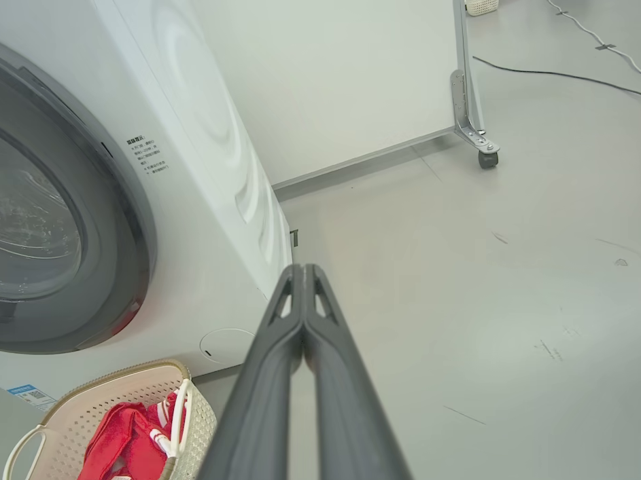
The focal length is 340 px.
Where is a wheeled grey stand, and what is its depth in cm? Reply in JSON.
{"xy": [488, 157], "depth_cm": 78.7}
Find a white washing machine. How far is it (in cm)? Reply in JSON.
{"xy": [35, 290], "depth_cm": 47.0}
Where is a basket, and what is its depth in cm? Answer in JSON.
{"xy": [143, 382], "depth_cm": 52.9}
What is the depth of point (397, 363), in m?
0.512
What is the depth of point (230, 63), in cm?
78.3
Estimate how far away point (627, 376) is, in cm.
38.9
